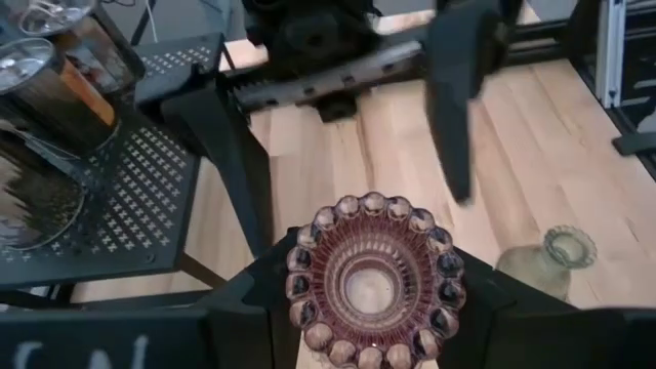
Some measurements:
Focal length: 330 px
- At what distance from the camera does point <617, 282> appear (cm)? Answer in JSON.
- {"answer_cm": 34.0}
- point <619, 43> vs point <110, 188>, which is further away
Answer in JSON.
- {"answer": "point <619, 43>"}
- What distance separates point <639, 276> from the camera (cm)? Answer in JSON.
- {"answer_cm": 34.1}
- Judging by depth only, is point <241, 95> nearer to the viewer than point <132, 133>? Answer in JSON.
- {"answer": true}
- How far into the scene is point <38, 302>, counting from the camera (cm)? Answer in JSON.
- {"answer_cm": 36.5}
